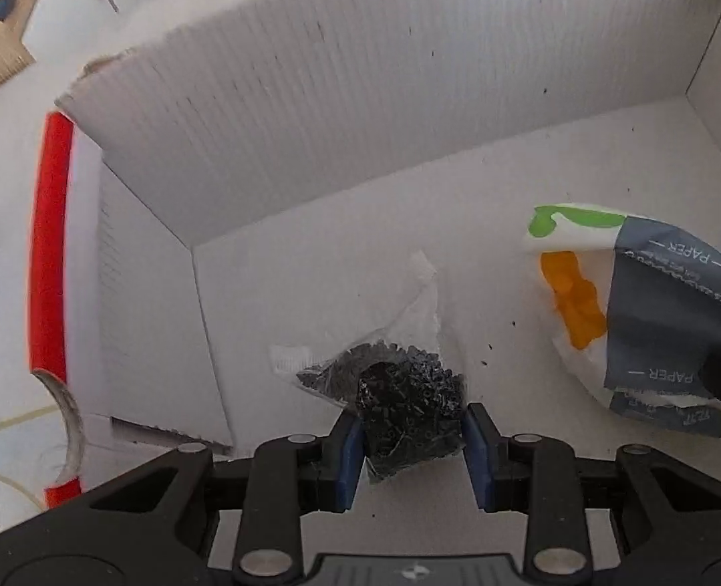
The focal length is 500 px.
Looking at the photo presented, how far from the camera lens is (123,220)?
0.169 m

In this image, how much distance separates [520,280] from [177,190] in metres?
0.146

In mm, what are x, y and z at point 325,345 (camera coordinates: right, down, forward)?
(-15, 21, 203)

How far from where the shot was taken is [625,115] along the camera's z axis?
0.215 metres

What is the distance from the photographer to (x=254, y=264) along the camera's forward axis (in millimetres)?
222

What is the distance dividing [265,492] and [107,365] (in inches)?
2.85

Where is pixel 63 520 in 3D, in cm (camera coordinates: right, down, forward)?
(-4.8, 3.5, 6.3)

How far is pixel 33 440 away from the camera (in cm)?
21.5

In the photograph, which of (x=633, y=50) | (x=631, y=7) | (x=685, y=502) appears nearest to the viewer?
(x=685, y=502)

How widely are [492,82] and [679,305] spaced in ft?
0.389

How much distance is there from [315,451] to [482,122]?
0.163 metres

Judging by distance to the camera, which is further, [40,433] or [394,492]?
[40,433]

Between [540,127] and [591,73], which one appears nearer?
[591,73]

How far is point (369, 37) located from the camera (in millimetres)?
156

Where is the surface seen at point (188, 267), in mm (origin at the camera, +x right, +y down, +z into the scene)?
(-79, -12, 220)

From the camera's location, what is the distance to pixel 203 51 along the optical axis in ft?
0.470

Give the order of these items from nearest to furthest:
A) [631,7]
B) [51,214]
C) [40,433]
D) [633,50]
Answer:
[51,214] → [631,7] → [633,50] → [40,433]

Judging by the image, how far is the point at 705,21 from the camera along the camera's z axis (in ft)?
0.530

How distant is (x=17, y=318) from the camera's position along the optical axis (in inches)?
9.58

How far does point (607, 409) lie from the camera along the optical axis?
0.172m

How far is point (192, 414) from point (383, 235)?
0.108 metres

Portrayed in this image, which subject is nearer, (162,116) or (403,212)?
(162,116)

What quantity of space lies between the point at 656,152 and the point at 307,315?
7.19 inches
